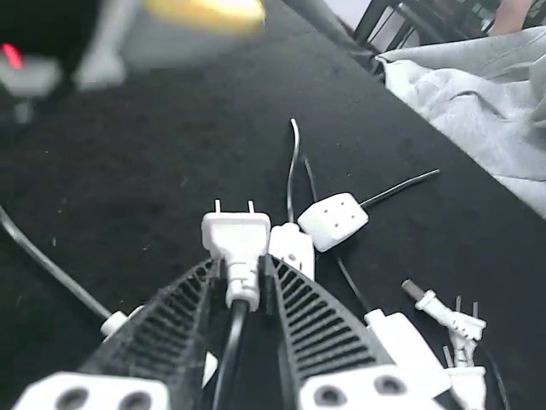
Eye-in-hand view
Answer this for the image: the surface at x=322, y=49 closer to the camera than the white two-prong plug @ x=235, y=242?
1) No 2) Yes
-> 1)
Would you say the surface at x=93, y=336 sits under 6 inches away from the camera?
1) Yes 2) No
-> 2)
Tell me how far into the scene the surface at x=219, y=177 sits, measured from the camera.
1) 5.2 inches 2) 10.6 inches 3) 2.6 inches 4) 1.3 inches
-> 2)
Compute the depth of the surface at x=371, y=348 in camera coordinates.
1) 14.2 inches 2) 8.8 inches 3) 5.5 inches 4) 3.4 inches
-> 4)
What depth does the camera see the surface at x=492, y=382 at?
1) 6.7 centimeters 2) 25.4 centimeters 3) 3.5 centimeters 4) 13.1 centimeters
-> 2)
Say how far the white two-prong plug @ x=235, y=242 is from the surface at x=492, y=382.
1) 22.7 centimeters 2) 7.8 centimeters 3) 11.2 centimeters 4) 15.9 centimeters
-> 1)
